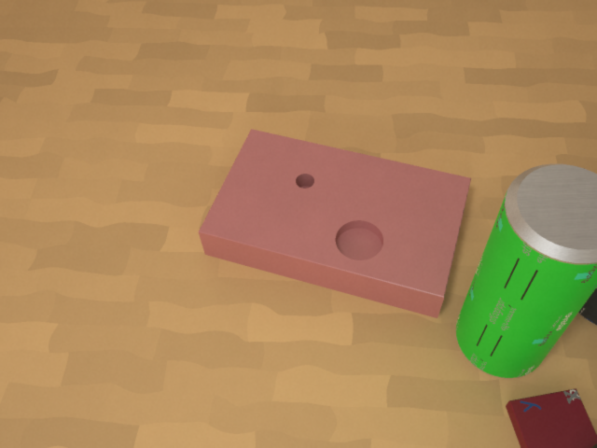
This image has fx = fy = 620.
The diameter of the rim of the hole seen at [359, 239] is 1 inch.
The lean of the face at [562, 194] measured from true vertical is 90 degrees.
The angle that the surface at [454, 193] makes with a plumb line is 90 degrees.
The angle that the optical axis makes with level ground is 55 degrees.
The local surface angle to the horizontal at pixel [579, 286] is 90 degrees.
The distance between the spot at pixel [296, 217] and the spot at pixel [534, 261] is 7 inches.
